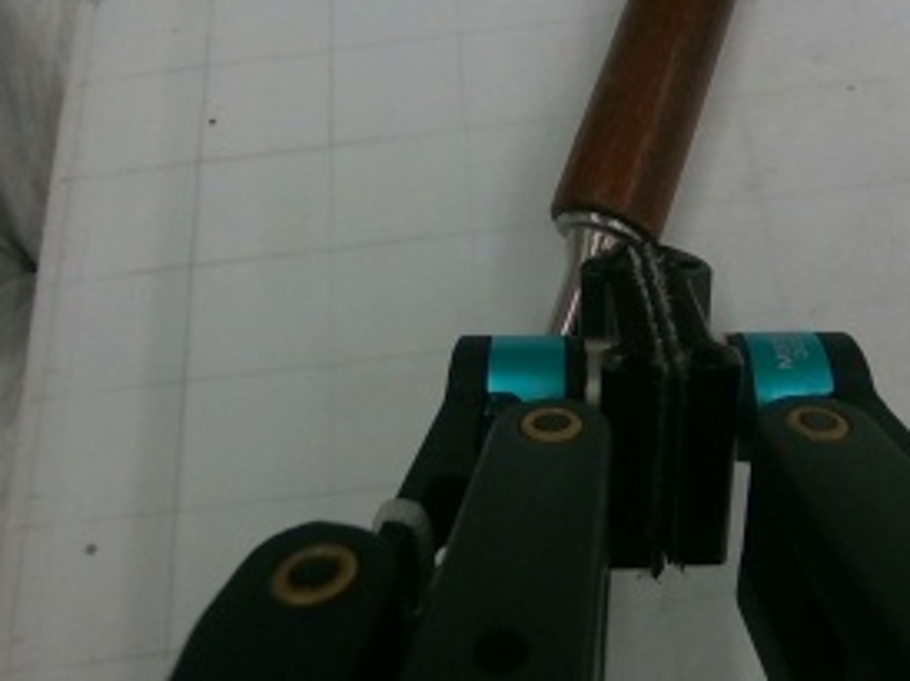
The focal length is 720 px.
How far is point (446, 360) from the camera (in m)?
0.113
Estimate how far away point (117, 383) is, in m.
0.115
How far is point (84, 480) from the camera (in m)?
0.111
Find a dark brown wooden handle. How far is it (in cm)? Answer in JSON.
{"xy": [626, 164], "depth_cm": 9.8}
